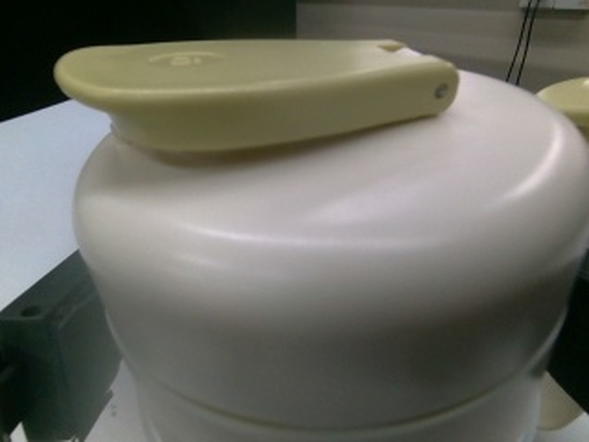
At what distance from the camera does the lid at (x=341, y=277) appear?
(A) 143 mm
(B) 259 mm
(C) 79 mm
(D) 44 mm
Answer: D
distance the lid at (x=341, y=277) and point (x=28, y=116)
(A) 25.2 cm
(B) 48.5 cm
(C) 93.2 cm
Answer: B
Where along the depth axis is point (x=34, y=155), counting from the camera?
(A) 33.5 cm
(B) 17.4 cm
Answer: A
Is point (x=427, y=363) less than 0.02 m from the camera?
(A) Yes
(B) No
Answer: B
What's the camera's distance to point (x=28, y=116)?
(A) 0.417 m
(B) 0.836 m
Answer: A
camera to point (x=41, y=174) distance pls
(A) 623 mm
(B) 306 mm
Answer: B
